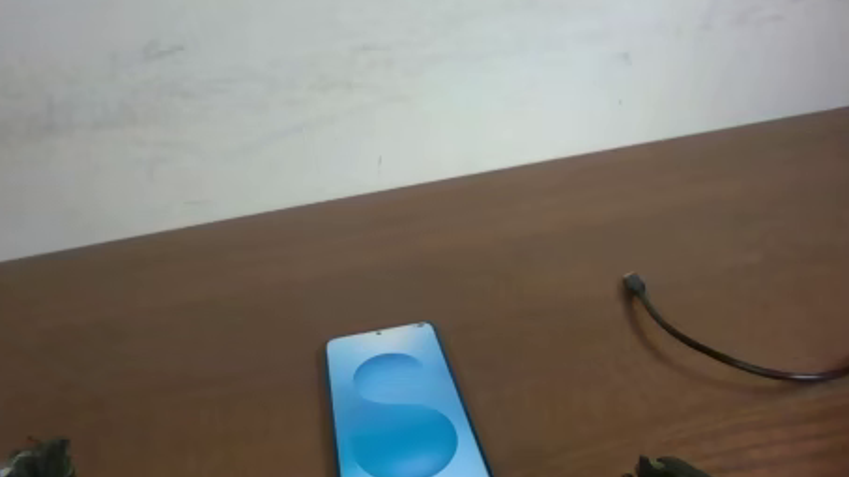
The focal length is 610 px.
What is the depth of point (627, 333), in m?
0.392
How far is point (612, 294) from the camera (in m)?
0.431
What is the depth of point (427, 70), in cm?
58.7
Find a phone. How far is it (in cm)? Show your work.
Pixel: (414, 474)
Edge pixels: (337, 446), (469, 421)
Span in the image = sqrt((469 - 337)^2 + (446 - 421)^2) = 134 px
True span ≈ 7.2 cm
Depth = focal length * true span / span in the image = 610 * 7.2 / 134 = 32.8 cm
